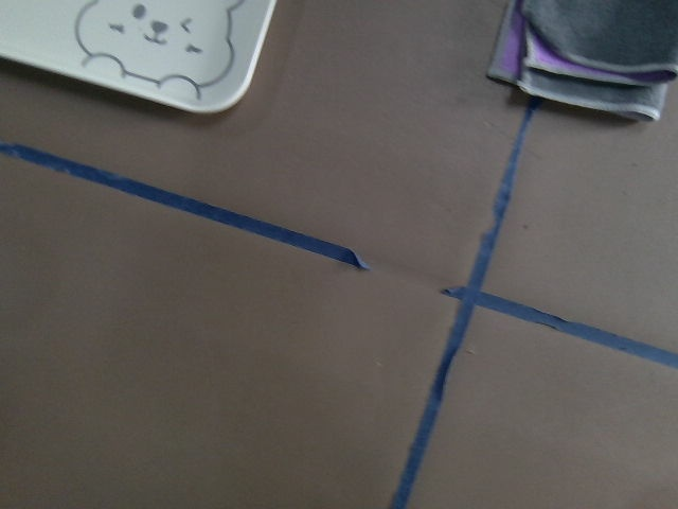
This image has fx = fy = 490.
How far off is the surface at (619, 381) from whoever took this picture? 0.339 meters or so.
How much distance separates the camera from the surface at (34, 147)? Maybe 0.340 meters.
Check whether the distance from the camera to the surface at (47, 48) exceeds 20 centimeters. yes
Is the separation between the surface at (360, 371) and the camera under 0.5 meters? yes
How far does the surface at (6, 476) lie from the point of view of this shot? Roughly 0.332 meters from the viewpoint.
